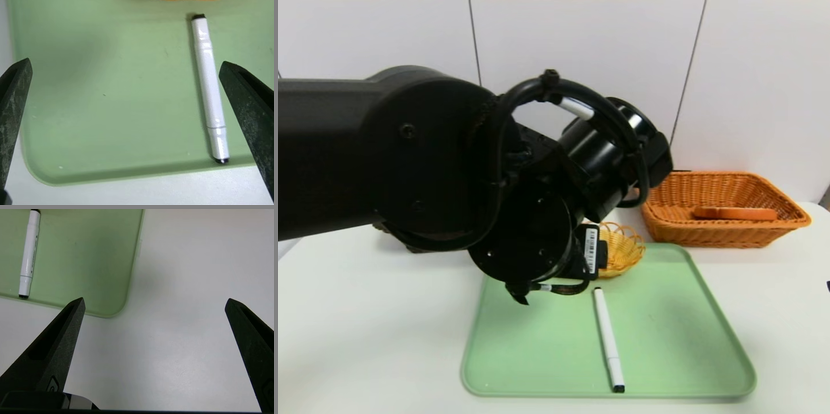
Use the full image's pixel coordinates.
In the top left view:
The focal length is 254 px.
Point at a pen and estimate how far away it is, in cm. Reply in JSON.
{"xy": [209, 89], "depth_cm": 25.4}
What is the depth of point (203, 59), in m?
0.26
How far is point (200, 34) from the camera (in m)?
0.26
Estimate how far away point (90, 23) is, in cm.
27.2
